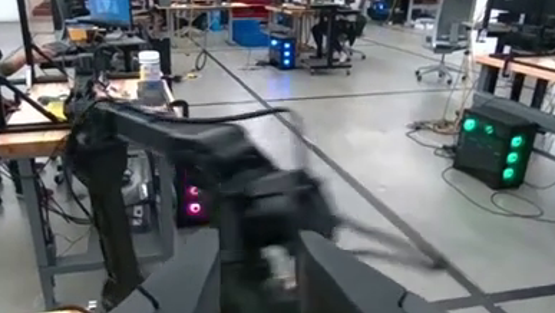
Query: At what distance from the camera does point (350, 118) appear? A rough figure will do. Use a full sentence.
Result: The photo places point (350, 118) at a depth of 17 feet.
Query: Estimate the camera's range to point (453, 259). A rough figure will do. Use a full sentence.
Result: The distance from the camera to point (453, 259) is 9 feet.
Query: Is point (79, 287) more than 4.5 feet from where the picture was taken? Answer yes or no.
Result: Yes.
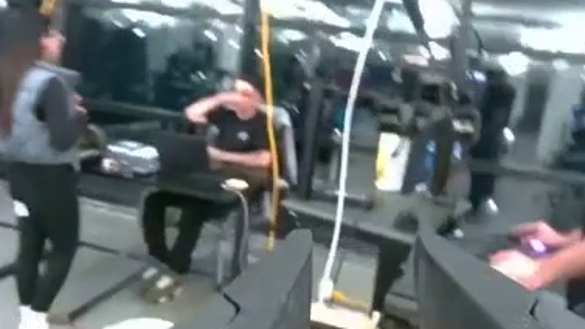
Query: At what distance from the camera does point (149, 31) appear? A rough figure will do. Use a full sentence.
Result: The photo places point (149, 31) at a depth of 13 feet.
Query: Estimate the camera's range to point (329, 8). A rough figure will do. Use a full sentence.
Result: The distance from the camera to point (329, 8) is 12 feet.
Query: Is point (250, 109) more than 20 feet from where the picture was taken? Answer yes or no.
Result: No.
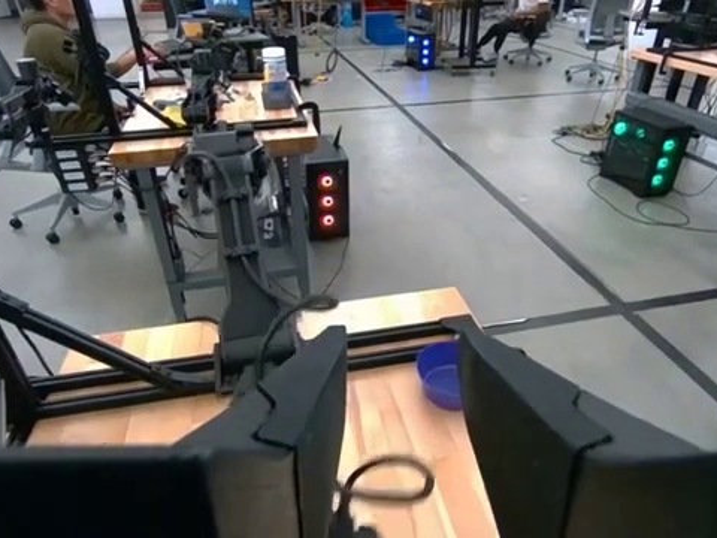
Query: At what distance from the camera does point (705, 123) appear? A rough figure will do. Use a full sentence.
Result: The photo places point (705, 123) at a depth of 10 feet.
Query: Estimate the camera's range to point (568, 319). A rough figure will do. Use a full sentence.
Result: The distance from the camera to point (568, 319) is 7 feet.
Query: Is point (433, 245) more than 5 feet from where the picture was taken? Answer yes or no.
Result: Yes.
